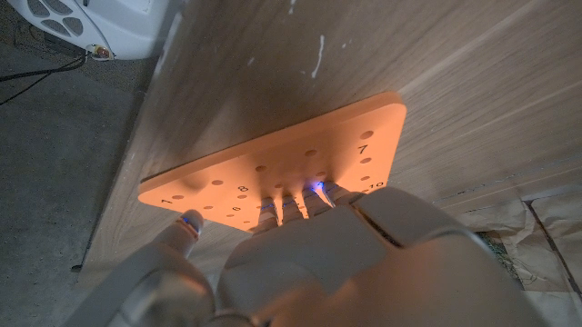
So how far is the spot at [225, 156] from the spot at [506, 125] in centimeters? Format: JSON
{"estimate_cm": 17.5}
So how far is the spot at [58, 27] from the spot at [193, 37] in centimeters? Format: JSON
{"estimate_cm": 35.4}
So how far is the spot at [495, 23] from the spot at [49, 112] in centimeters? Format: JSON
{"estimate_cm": 89.7}
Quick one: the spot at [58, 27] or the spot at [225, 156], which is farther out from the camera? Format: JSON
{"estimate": "spot at [58, 27]"}
